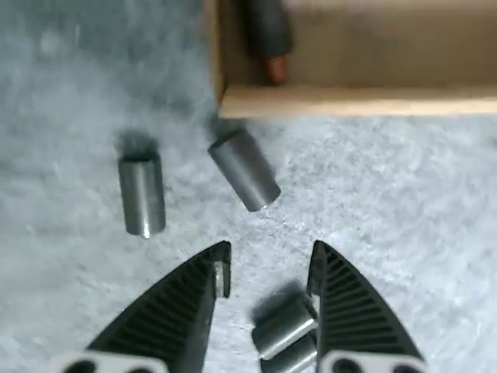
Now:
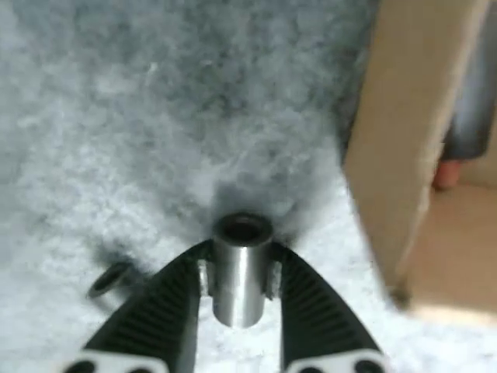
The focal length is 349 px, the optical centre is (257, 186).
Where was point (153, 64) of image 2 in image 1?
[75, 26]
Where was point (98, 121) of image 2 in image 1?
[42, 73]
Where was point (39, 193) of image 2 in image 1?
[3, 138]
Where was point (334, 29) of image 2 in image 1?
out of view
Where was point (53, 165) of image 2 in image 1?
[13, 112]
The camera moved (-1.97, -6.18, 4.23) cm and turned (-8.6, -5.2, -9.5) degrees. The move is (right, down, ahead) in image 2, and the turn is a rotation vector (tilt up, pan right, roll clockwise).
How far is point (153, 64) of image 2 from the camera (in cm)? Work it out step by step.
Same point in image 1: (75, 26)
Lens distortion: small
Without the rotation = (75, 26) rotated by (8.6, 5.2, 9.5) degrees = (133, -62)
Shift in y = -62 - 64 = -126 px
Pixels from centre = -62 - 186 = -248 px
Depth = (focal length · move down - pixels from centre · move ahead) / shift = (349 · (-6.18) - (-248) · 4.23) / (-126) = (-2156.82 - (-1049.04)) / (-126) = -1107.78 / (-126) = 8.8 cm
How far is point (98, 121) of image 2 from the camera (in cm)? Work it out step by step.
Same point in image 1: (42, 73)
Lens distortion: small
Without the rotation = (42, 73) rotated by (8.6, 5.2, 9.5) degrees = (96, -14)
Shift in y = -14 - 121 = -135 px
Pixels from centre = -14 - 186 = -200 px
Depth = (focal length · move down - pixels from centre · move ahead) / shift = (349 · (-6.18) - (-200) · 4.23) / (-135) = (-2156.82 - (-846)) / (-135) = -1310.82 / (-135) = 9.7 cm
